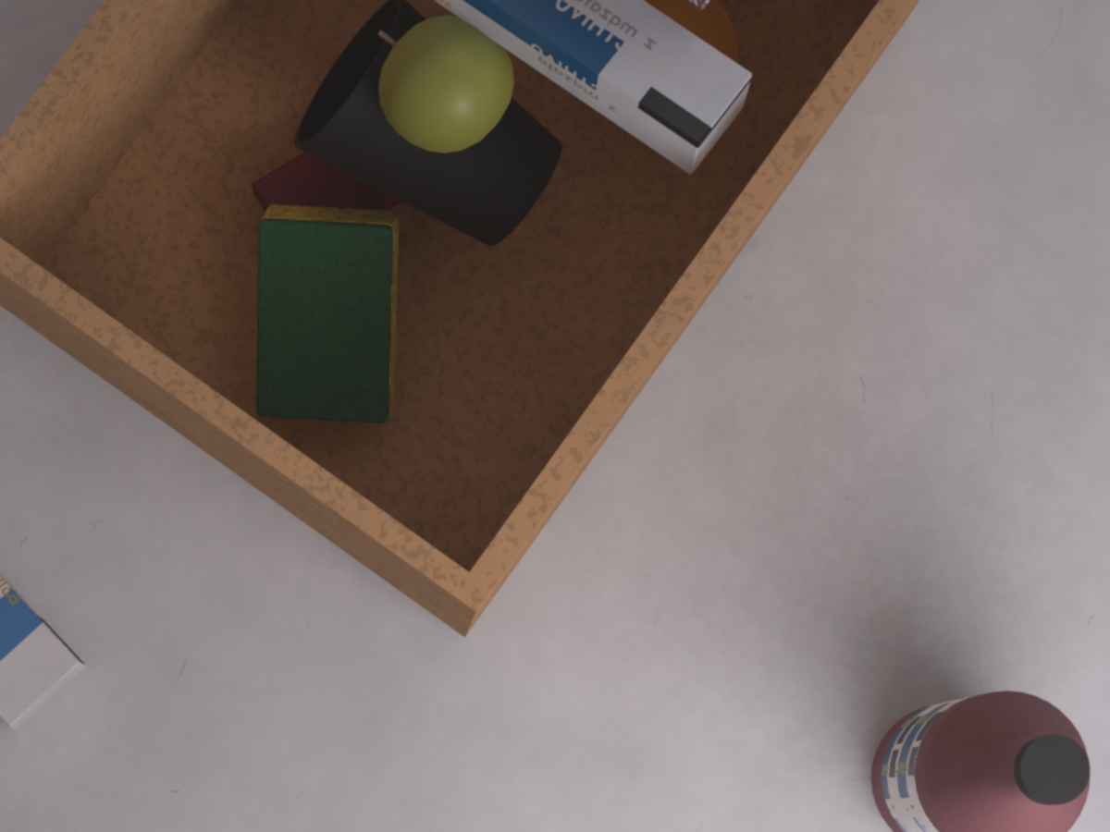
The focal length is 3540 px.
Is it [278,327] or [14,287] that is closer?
[14,287]

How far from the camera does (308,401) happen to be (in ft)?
5.840

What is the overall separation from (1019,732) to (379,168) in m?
0.421

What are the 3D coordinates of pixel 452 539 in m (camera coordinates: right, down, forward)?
(-0.052, 0.063, 1.811)

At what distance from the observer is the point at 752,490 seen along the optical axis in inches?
71.82

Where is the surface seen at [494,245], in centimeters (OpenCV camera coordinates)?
(-3.1, -8.8, 183.0)

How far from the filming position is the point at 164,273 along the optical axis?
182.0 cm

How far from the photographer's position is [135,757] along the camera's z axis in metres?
1.794

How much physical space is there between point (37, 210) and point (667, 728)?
41.3 centimetres

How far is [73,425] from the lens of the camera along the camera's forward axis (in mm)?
1811

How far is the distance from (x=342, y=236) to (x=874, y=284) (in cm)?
28.6

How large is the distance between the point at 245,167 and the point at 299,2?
0.300ft

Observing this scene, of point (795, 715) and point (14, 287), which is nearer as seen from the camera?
point (14, 287)

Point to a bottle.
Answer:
(982, 767)

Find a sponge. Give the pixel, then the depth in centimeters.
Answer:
(326, 313), 176.5 centimeters

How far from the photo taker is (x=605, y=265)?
183.1cm

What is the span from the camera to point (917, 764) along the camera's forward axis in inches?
65.21

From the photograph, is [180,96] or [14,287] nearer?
[14,287]

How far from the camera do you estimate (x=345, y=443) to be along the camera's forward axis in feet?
5.952
